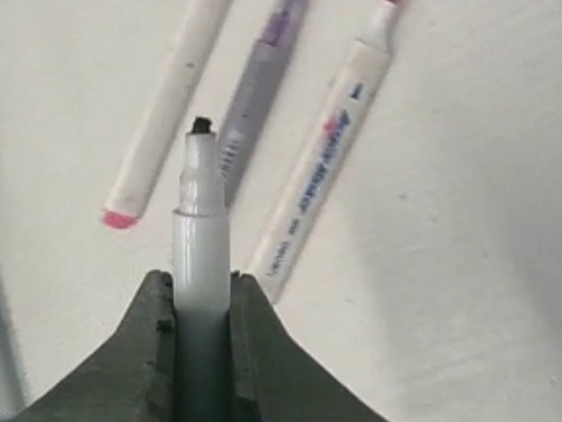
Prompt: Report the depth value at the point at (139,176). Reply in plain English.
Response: From the viewpoint of this photo, the point at (139,176) is 269 mm away.

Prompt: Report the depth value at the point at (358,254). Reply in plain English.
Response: From the viewpoint of this photo, the point at (358,254) is 230 mm away.

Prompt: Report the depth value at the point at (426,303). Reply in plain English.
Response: From the viewpoint of this photo, the point at (426,303) is 218 mm away.

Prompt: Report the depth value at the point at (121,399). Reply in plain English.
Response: From the viewpoint of this photo, the point at (121,399) is 85 mm away.

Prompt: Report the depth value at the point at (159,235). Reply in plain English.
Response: From the viewpoint of this photo, the point at (159,235) is 272 mm away.

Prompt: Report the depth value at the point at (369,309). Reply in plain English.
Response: From the viewpoint of this photo, the point at (369,309) is 228 mm away.

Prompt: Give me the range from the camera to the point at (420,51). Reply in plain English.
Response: From the viewpoint of this photo, the point at (420,51) is 220 mm away.

